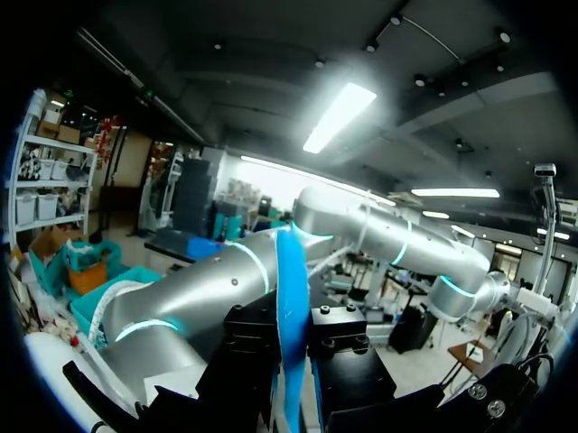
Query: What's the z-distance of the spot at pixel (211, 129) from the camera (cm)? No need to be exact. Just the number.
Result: 367
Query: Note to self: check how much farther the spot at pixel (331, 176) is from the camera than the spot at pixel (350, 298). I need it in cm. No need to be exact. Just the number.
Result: 251
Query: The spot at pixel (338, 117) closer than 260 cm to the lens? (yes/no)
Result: Yes.
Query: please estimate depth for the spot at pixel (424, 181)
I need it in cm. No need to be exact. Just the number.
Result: 378
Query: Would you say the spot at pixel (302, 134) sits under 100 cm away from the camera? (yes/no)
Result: No.
